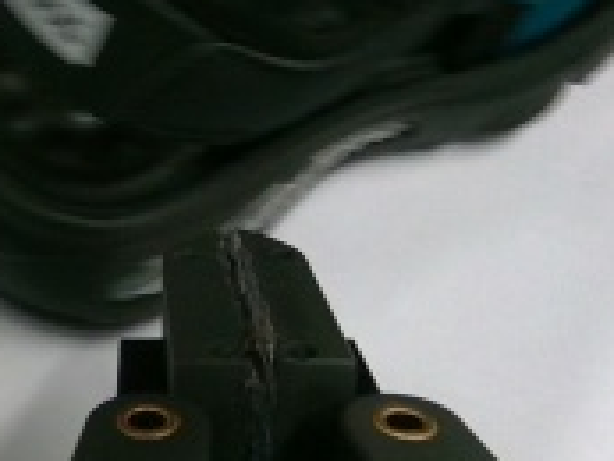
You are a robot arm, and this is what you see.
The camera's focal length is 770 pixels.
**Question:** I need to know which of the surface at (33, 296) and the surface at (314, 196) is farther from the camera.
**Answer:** the surface at (314, 196)

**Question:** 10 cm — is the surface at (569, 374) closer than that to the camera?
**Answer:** no

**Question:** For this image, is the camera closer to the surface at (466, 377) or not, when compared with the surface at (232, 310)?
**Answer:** no

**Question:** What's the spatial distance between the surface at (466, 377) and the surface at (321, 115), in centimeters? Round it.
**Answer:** 6 cm

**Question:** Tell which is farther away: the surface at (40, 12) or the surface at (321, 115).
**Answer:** the surface at (321, 115)

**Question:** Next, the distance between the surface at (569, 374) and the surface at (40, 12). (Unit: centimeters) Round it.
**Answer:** 13 cm

